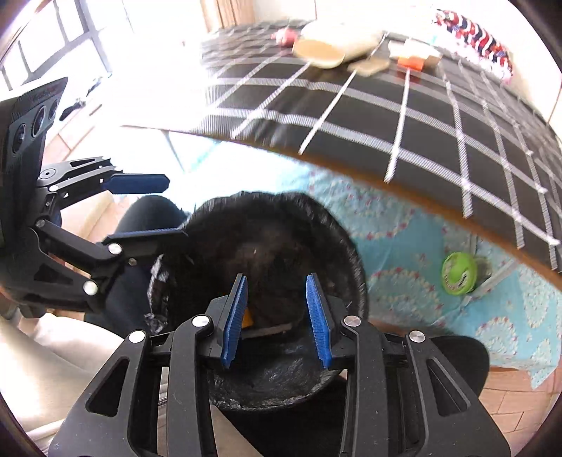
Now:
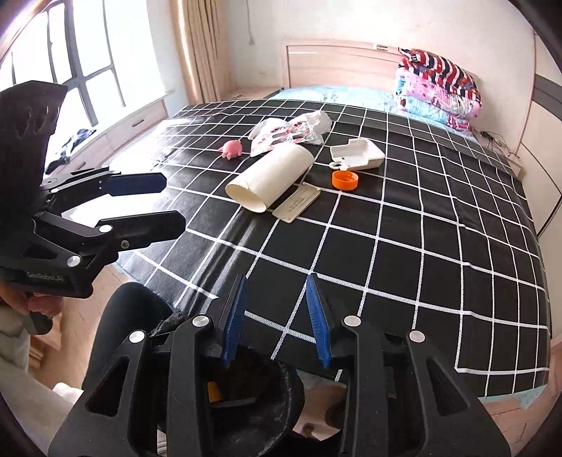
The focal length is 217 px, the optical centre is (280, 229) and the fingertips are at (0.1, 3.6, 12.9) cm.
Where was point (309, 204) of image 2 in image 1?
[381, 70]
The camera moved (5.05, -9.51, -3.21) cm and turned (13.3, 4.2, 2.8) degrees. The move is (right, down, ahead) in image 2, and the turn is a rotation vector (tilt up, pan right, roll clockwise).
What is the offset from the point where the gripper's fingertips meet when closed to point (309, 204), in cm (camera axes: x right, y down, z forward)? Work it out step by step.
Same point in image 1: (381, 70)
Lens distortion: too large to triangulate
Depth by eye ≈ 22.4 cm
Right of the camera = (x - centre x) · depth / focal length = (309 - 280) · 22.4 / 217 = 3.0 cm
Down from the camera = (y - centre y) · depth / focal length = (204 - 229) · 22.4 / 217 = -2.6 cm
From the fingertips = (right, down, depth) - fingertips = (3.0, -2.6, 22.4) - (0.1, 3.6, 12.9) = (2.9, -6.2, 9.5) cm
Would the fingertips close on that exact spot? no
